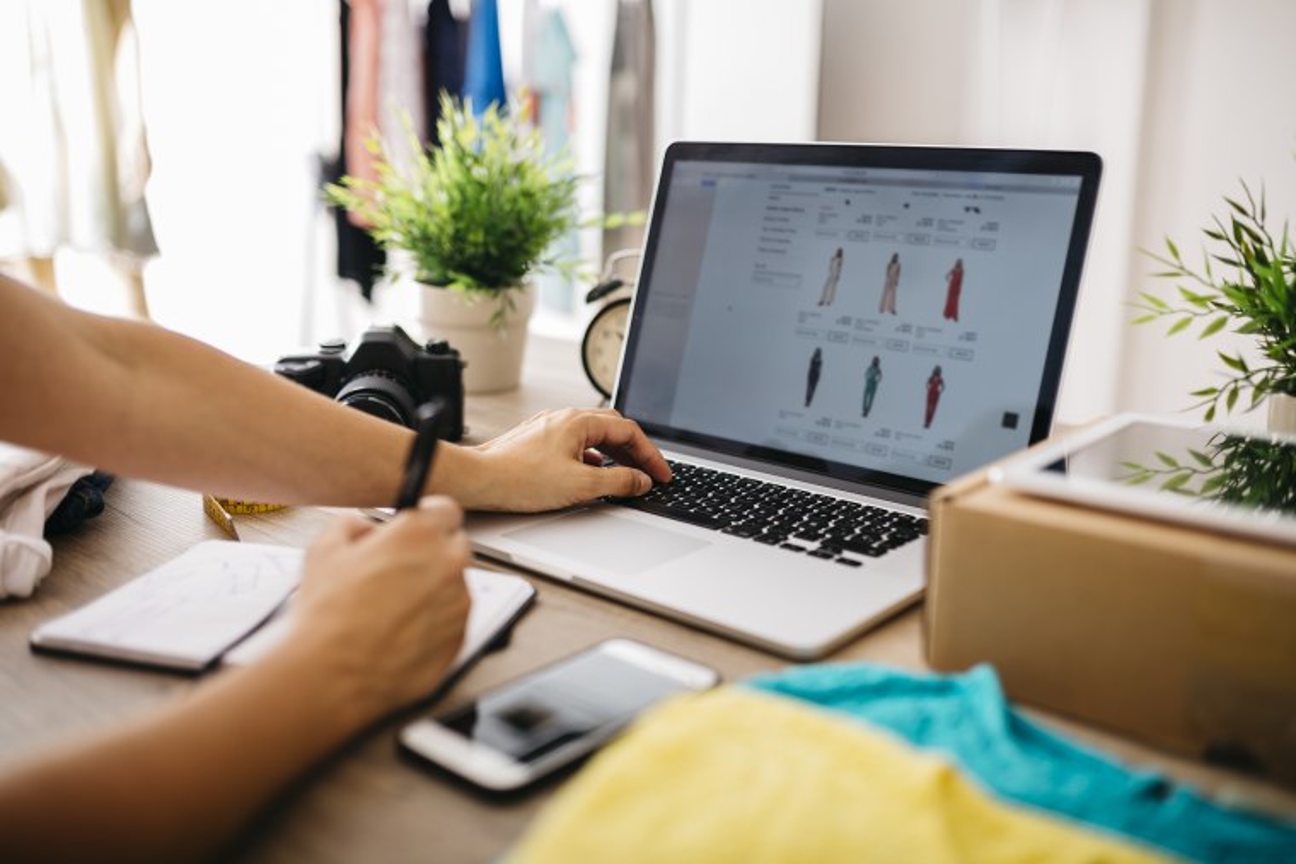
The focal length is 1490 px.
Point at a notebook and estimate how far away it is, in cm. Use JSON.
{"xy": [821, 377], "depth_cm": 106.6}
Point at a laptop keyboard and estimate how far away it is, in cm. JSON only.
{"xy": [780, 513], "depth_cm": 99.2}
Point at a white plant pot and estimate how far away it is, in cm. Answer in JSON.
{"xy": [480, 334], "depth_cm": 136.7}
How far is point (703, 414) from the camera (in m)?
1.125
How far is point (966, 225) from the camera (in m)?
1.009
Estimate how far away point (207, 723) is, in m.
0.690
